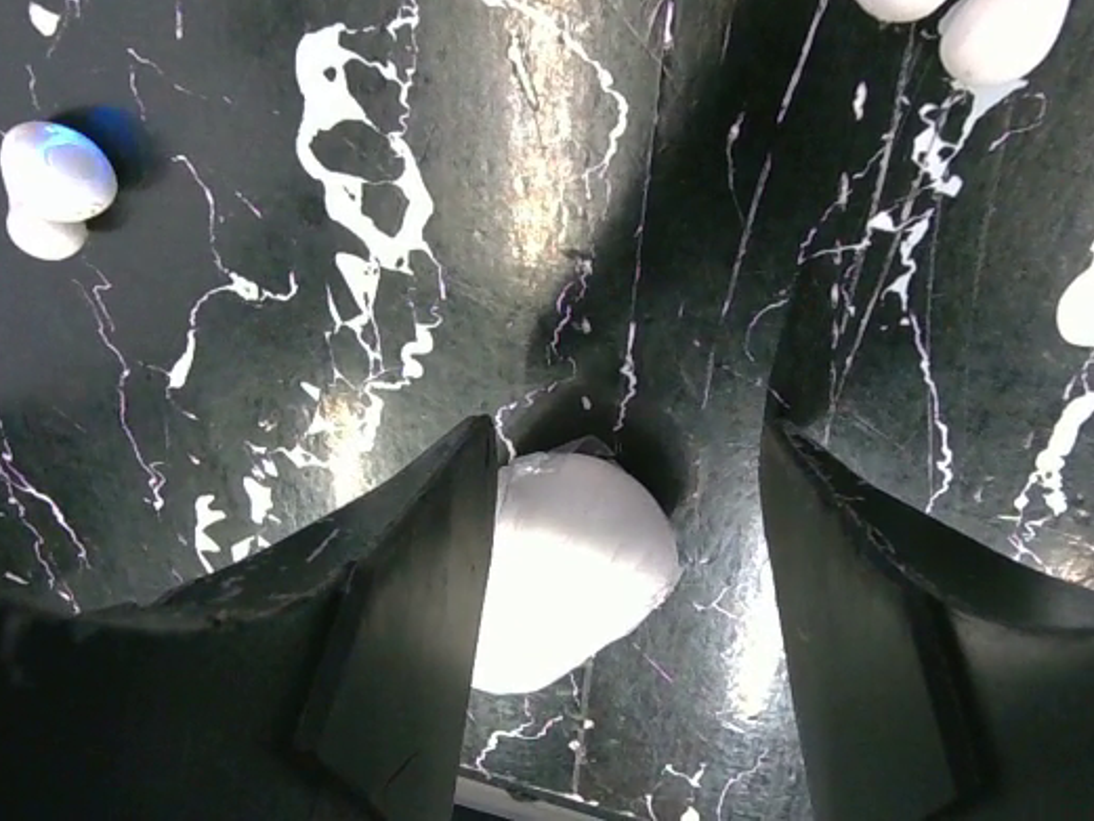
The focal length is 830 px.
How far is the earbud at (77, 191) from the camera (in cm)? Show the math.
True span ≈ 1.9 cm
Edge pixels: (7, 191), (116, 191)
Span in pixels = 116 − 7 = 109 px
Depth = focal length × true span ÷ span in pixels = 830 × 1.9 ÷ 109 = 14.5 cm
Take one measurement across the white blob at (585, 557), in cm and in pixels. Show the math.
True span ≈ 4.2 cm
Edge pixels: (570, 670), (598, 460)
Span in pixels = √((598 − 570)² + (670 − 460)²) = 212 px
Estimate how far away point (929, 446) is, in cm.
14.5
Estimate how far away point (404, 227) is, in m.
0.149
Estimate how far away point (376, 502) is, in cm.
10.1
